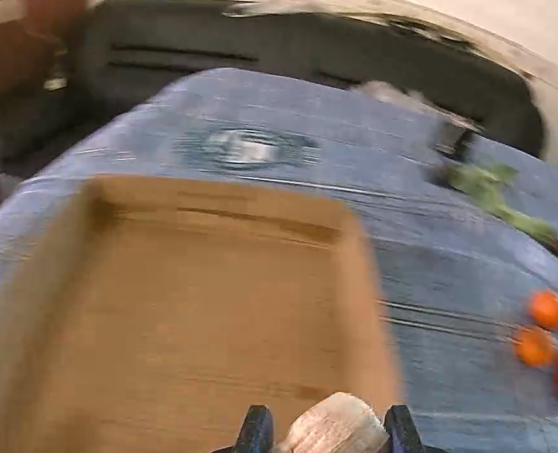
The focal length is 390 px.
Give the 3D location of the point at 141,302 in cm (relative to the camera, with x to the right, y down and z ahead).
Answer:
(-8.6, 4.4, 23.2)

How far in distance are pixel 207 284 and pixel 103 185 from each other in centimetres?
11.9

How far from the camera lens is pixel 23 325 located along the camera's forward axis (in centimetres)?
19.3

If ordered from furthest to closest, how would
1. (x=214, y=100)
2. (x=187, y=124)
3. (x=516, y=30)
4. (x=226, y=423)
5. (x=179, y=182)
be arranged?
(x=516, y=30) > (x=214, y=100) > (x=187, y=124) > (x=179, y=182) > (x=226, y=423)

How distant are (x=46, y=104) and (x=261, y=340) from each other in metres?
1.45

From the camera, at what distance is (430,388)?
21.3 cm

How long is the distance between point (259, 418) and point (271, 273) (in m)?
0.16

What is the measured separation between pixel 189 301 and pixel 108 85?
4.721 feet

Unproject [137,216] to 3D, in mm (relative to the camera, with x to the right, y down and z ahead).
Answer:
(-110, -11, 296)

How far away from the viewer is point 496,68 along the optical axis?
4.062 feet

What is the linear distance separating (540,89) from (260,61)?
1.14 metres

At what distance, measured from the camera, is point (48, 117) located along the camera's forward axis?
1.22 m

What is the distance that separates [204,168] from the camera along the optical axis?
38.7 cm

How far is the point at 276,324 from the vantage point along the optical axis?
23.4cm

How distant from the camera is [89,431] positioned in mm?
157

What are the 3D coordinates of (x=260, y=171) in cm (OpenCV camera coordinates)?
(-2.0, -5.6, 39.6)

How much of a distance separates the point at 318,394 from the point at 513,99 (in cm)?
143.5

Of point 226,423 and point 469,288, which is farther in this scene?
point 469,288

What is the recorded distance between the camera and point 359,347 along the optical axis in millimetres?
213

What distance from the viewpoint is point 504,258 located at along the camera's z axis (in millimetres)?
341

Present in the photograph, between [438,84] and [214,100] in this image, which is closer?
[214,100]

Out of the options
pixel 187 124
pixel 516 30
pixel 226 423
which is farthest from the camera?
pixel 516 30

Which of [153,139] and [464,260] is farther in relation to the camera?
[153,139]
